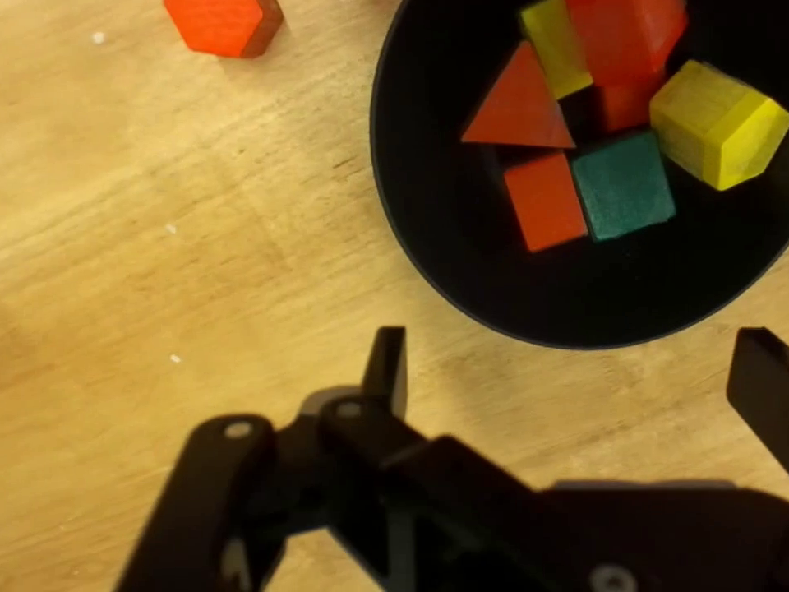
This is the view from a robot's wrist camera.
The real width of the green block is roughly 3.7 cm.
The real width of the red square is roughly 2.7 cm.
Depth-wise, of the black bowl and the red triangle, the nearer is the red triangle.
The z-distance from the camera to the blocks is 25.9 cm.
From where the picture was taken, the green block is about 26.4 cm away.
